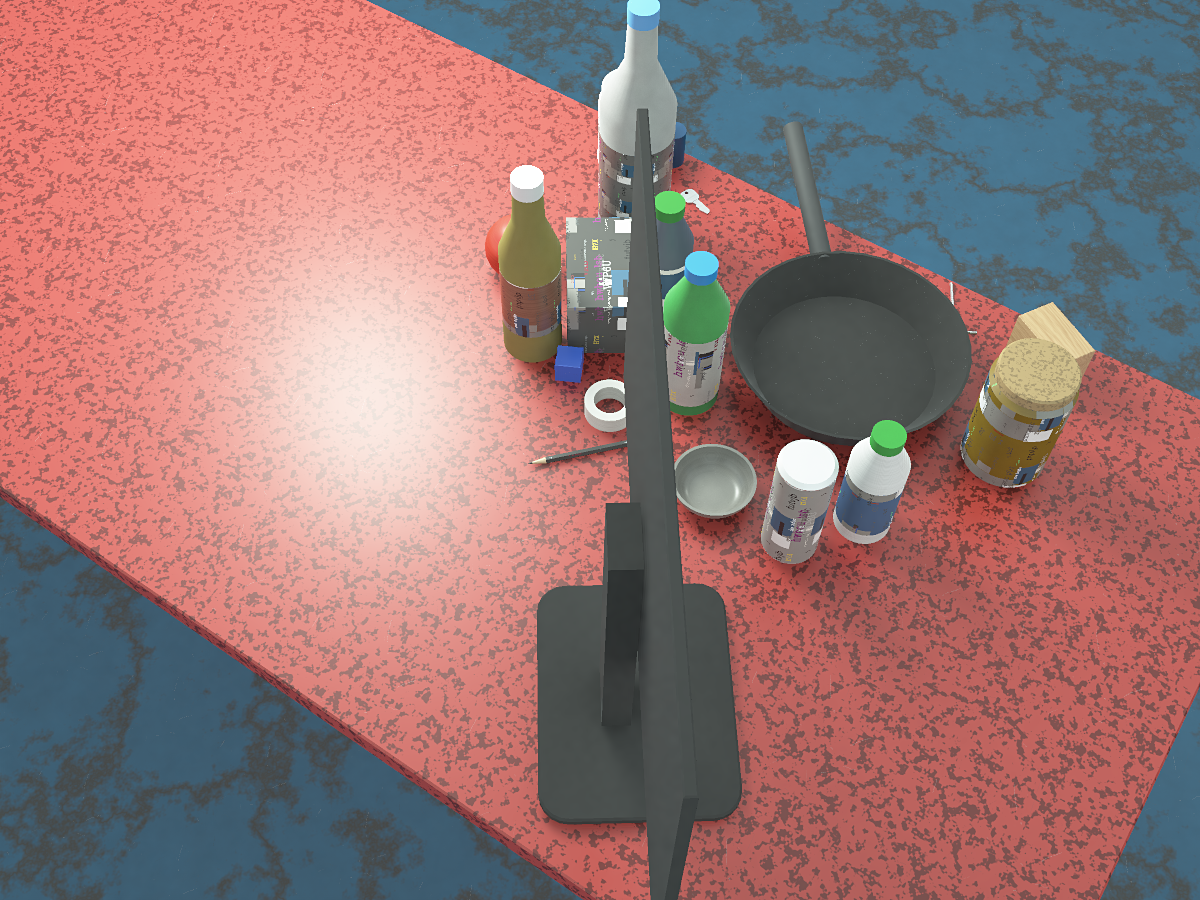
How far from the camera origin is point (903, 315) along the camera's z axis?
1.453 meters

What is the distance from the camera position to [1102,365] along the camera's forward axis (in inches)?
56.26

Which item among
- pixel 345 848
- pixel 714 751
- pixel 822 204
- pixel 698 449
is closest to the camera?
pixel 714 751

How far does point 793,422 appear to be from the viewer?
1327 mm

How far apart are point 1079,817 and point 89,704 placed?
1.468 meters

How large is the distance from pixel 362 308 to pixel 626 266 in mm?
284

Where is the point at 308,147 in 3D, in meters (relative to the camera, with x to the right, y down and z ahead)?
(-0.333, -0.345, 1.589)

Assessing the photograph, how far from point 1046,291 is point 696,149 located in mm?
723

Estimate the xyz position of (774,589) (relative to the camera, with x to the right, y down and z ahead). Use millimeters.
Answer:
(160, 128, 1276)

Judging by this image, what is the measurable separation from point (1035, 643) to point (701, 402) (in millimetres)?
385

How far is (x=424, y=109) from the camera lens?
5.339ft

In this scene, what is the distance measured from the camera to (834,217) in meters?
2.644

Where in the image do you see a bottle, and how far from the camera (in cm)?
(530, 272), 130.6 cm

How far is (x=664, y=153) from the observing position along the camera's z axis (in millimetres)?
1389

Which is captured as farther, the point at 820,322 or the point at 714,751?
the point at 820,322

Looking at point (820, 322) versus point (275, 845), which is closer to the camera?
point (820, 322)

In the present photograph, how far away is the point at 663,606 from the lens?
2.665 ft

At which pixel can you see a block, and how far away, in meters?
(569, 364), 1.386 meters

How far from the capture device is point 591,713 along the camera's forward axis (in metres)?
1.193
